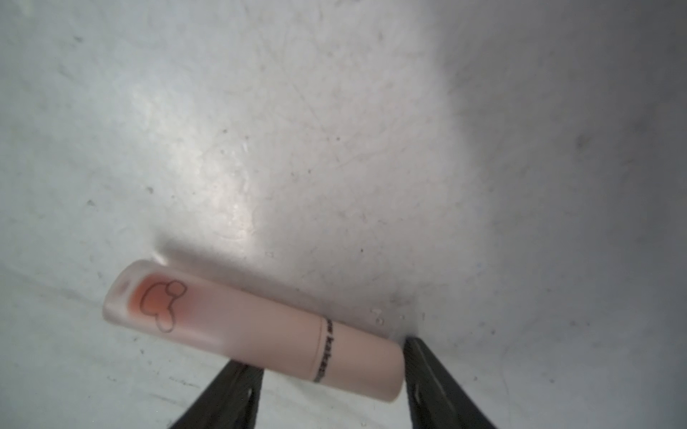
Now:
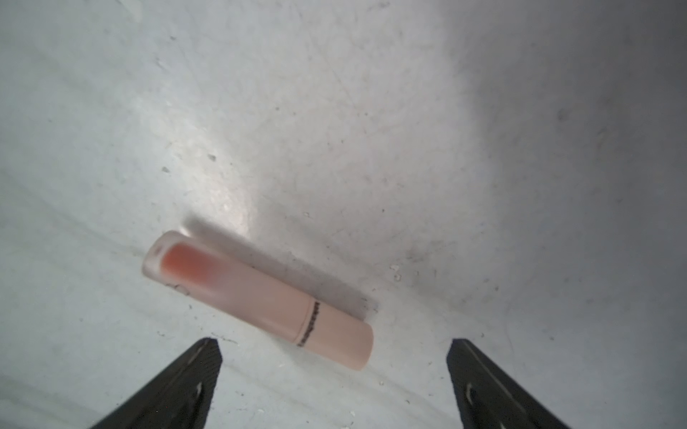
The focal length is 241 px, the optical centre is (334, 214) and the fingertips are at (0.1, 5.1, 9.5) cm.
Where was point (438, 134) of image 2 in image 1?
[428, 163]
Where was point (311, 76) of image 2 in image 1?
[265, 90]
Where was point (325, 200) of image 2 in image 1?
[291, 239]
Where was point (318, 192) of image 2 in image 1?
[282, 230]
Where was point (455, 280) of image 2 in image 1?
[446, 323]
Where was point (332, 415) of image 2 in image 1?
out of view
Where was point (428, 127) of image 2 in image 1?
[415, 155]
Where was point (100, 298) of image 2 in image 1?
[35, 343]
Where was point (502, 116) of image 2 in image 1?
[506, 141]
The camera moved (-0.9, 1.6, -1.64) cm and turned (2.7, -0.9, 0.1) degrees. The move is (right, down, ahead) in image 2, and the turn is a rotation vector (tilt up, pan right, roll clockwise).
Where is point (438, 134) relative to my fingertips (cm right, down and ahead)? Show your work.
In image 1: (428, 163)
Lens distortion: small
With the camera's turn undone = (428, 163) rotated by (-2.7, 0.9, -0.1) degrees = (431, 174)
Parallax in y = 174 - 134 = 40 px
Pixels from centre = 174 - 214 = -40 px
Depth = (focal length · move down - pixels from centre · move ahead) / parallax = (241 · 1.6 - (-40) · (-1.64)) / 40 = (385.6 - 65.6) / 40 = 320 / 40 = 8.0 cm
Right of the camera ≈ 3.5 cm
Down from the camera ≈ -2.5 cm
From the fingertips = (right, down, depth) - fingertips = (3.5, -2.5, 8.0) - (0.1, 5.1, 9.5) = (3.4, -7.6, -1.5) cm
Between the fingers? no
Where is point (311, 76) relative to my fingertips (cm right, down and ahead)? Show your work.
In image 1: (265, 90)
Lens distortion: small
With the camera's turn undone = (265, 90) rotated by (-2.7, 0.9, -0.1) degrees = (270, 105)
Parallax in x = 270 - 311 = -41 px
Pixels from centre = 270 - 334 = -64 px
Depth = (focal length · move right - pixels from centre · move ahead) / parallax = (241 · (-0.9) - (-64) · (-1.64)) / (-41) = (-216.9 - 104.96) / (-41) = -321.86 / (-41) = 7.9 cm
Right of the camera ≈ -0.8 cm
Down from the camera ≈ -4.2 cm
From the fingertips = (right, down, depth) - fingertips = (-0.8, -4.2, 7.9) - (0.1, 5.1, 9.5) = (-0.9, -9.3, -1.6) cm
Between the fingers? no
